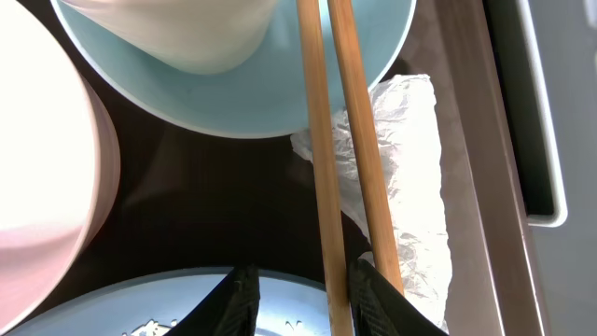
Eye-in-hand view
1. How much distance separates the camera from the silvery scrap at x=409, y=168?
1: 117 millimetres
2: 28 millimetres
3: 58 millimetres
1
2. Distance, the wooden chopsticks at x=321, y=187 to the light-blue dish at x=233, y=93?
1: 68 millimetres
2: 32 millimetres
1
3. How far does the camera sit from the wooden chopsticks at x=321, y=187?
1: 42 millimetres
2: 92 millimetres
3: 62 millimetres
4: 28 millimetres
2
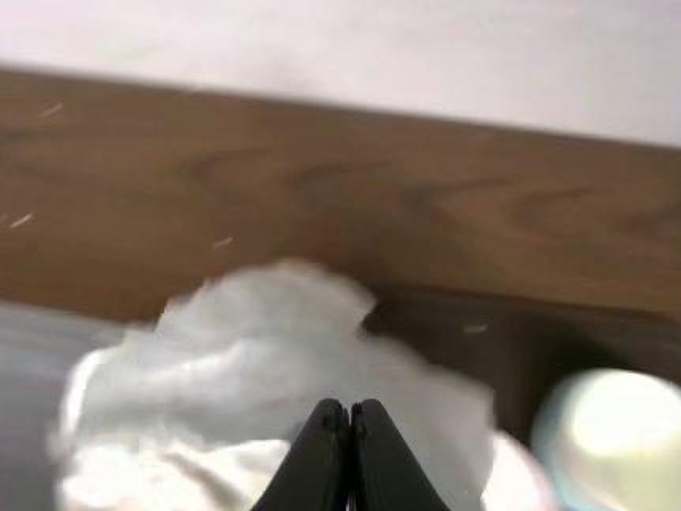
4. How much distance separates the camera from pixel x=342, y=276?
1: 920 millimetres
2: 603 millimetres
3: 259 millimetres
4: 395 millimetres
4
5. Distance, pixel x=569, y=70 to pixel x=427, y=260?
1: 346 millimetres
2: 201 millimetres
3: 596 millimetres
2
6. How far does the camera sit from pixel x=116, y=117?
1: 273 millimetres
2: 456 millimetres
2
